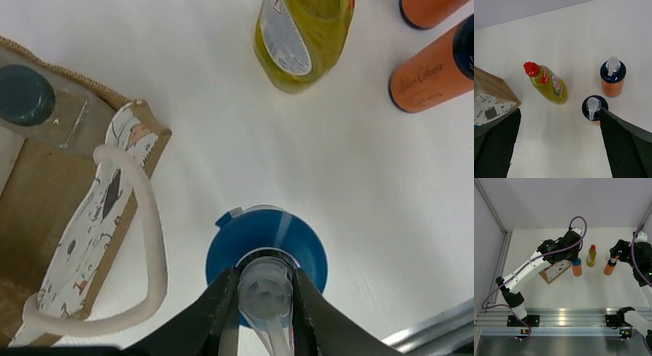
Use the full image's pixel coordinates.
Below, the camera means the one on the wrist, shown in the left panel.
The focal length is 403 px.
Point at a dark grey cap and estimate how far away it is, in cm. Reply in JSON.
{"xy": [18, 93], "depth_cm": 24.0}
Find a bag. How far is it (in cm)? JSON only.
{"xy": [81, 237], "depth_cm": 31.1}
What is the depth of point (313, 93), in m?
0.439
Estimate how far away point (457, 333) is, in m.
0.480
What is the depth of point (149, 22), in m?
0.414
